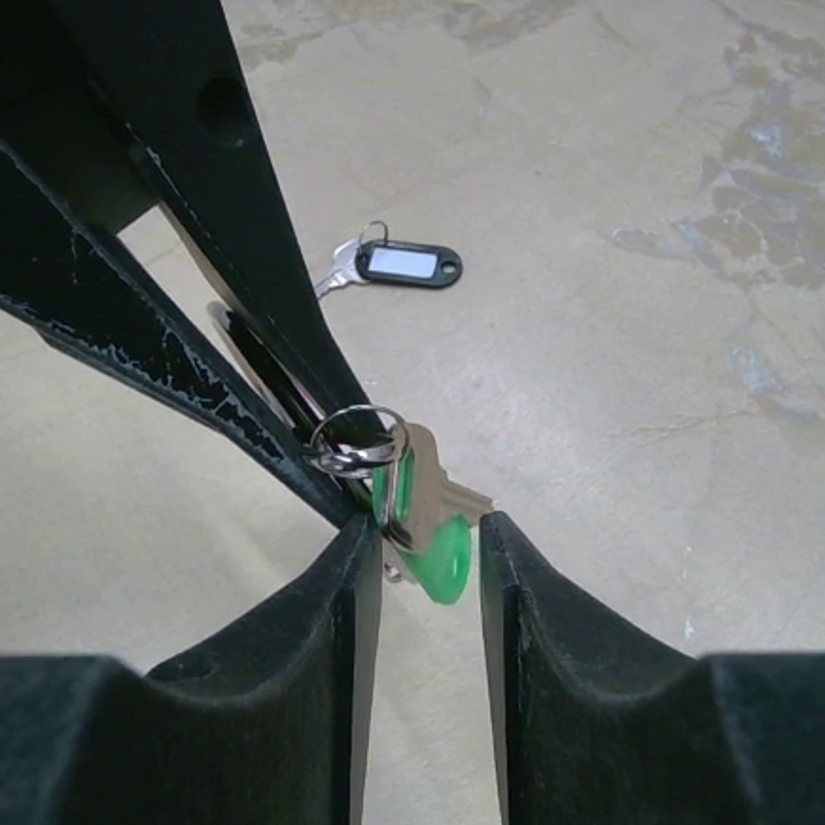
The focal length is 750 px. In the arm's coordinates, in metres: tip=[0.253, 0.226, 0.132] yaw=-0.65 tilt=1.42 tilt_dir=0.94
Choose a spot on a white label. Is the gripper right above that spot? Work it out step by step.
White label: at (394, 262)
Spot straight below the gripper: (431, 532)
Gap right in the picture ~ -0.030 m
Gap up in the picture ~ 0.178 m
Picture right, in the arm's axes = (cos(yaw), sin(yaw)) = (cos(-0.65), sin(-0.65)) = (0.796, -0.605)
Picture up, in the arm's axes = (-sin(yaw), cos(yaw)) = (0.605, 0.796)
Move = gap right * picture right + gap up * picture up = -0.030 * (0.796, -0.605) + 0.178 * (0.605, 0.796) = (0.084, 0.160) m
New position = tip + move = (0.253, 0.226) + (0.084, 0.160) = (0.337, 0.386) m
Length of the move = sqrt(0.084**2 + 0.160**2) = 0.181 m
Lined up (within 0.02 m)? 0.181 >= 0.02, so no
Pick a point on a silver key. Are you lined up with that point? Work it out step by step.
Silver key: at (343, 275)
Spot straight below the gripper: (431, 532)
Gap right in the picture ~ -0.054 m
Gap up in the picture ~ 0.175 m
Picture right, in the arm's axes = (cos(yaw), sin(yaw)) = (cos(-0.65), sin(-0.65)) = (0.796, -0.605)
Picture up, in the arm's axes = (-sin(yaw), cos(yaw)) = (0.605, 0.796)
Move = gap right * picture right + gap up * picture up = -0.054 * (0.796, -0.605) + 0.175 * (0.605, 0.796) = (0.063, 0.172) m
New position = tip + move = (0.253, 0.226) + (0.063, 0.172) = (0.316, 0.398) m
Length of the move = sqrt(0.063**2 + 0.172**2) = 0.183 m
Lined up (within 0.02 m)? 0.183 >= 0.02, so no
